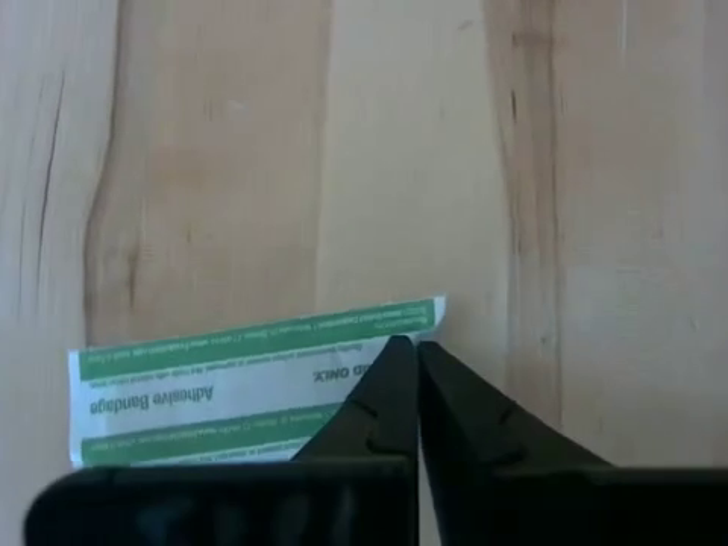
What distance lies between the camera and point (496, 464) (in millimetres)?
58

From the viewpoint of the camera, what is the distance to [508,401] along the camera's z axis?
7.6cm

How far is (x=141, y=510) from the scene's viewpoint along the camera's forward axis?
1.43 inches

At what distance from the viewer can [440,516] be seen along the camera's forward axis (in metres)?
0.085

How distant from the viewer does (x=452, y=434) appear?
74mm

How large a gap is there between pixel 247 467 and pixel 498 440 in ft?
0.127

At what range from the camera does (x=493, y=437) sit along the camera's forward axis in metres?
0.064

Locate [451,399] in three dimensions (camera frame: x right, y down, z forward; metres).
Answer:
(0.014, 0.020, 0.078)

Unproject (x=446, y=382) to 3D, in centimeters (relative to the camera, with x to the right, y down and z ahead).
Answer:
(1.4, 1.9, 8.4)

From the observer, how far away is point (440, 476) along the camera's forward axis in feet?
0.276

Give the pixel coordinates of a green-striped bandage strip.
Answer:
[216,398]

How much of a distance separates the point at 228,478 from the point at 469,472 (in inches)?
1.60

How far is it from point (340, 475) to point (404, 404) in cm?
4.1

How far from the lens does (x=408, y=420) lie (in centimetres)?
6.9

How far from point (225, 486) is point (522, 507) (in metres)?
0.032
